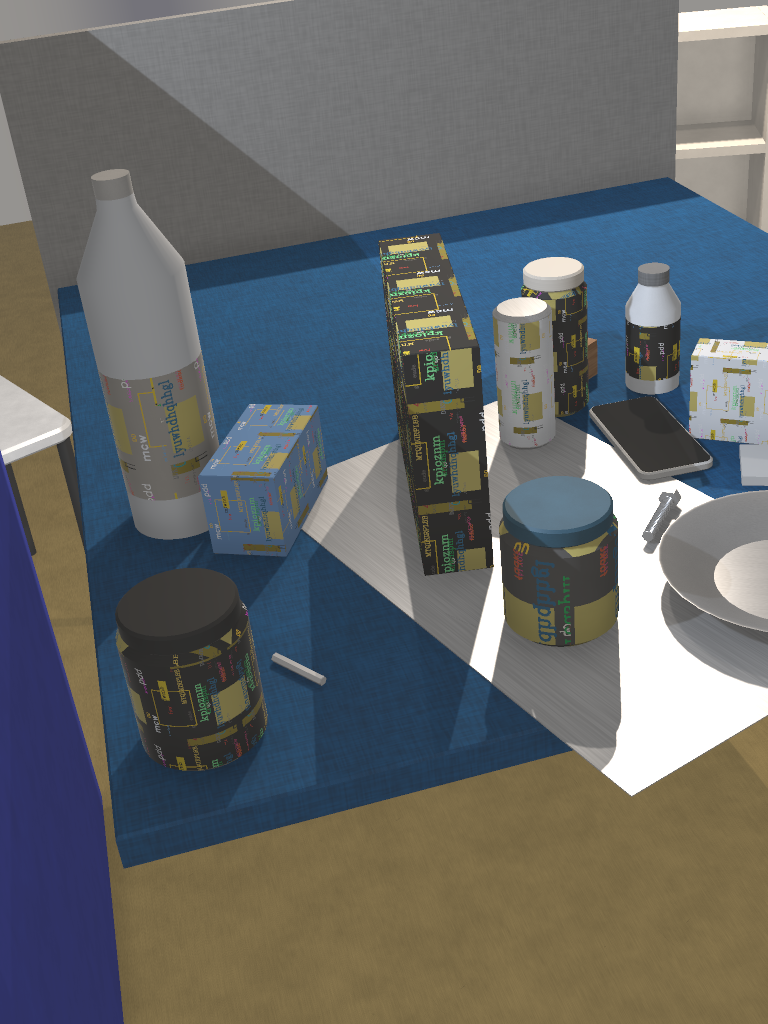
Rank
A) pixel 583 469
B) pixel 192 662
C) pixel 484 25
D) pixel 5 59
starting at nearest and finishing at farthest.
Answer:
pixel 192 662 < pixel 583 469 < pixel 5 59 < pixel 484 25

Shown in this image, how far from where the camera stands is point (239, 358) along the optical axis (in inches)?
56.07

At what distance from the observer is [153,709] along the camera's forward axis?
2.651 ft

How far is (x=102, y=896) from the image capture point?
183.3 centimetres

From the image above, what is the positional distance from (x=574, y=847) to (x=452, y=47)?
119.7 centimetres

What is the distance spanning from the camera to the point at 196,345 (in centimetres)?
104.1

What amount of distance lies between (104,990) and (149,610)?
3.328 ft

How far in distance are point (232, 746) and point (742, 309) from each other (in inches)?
33.63

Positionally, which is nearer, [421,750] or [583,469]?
[421,750]

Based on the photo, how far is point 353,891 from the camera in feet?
6.280

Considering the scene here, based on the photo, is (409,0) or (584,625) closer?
(584,625)

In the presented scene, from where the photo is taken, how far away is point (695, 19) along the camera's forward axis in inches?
87.25

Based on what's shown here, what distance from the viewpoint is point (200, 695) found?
79.8cm

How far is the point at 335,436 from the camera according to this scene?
4.051 feet

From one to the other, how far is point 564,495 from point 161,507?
372 millimetres

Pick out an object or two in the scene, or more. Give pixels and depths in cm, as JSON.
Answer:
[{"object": "box", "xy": [438, 404], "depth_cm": 92.9}]

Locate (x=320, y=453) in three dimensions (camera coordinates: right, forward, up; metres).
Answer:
(-0.058, 1.133, 0.053)

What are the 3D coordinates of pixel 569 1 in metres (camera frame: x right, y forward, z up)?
(0.250, 1.681, 0.689)
